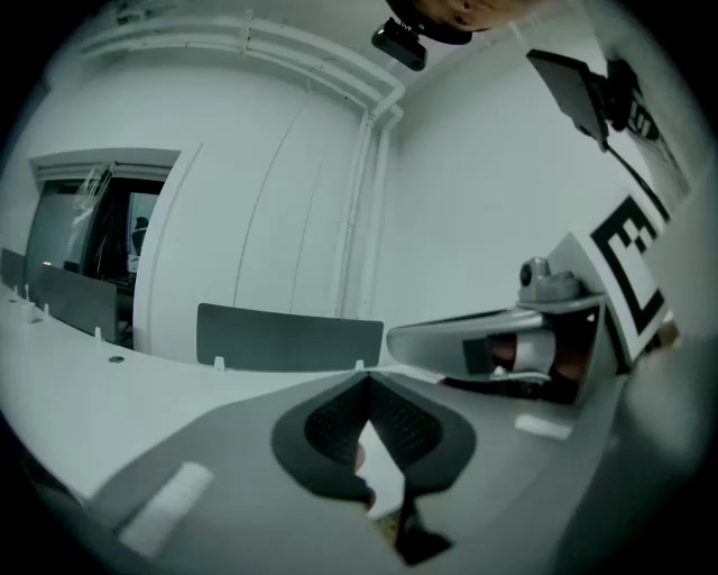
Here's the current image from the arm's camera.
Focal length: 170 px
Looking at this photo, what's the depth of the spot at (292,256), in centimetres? Looks like 90.7cm.
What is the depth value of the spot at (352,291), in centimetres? It's about 104.0cm away.
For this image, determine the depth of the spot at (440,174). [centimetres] Maybe 91.0cm.
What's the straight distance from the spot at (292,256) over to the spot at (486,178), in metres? That's roughly 1.165m.
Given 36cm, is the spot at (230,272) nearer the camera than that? nope
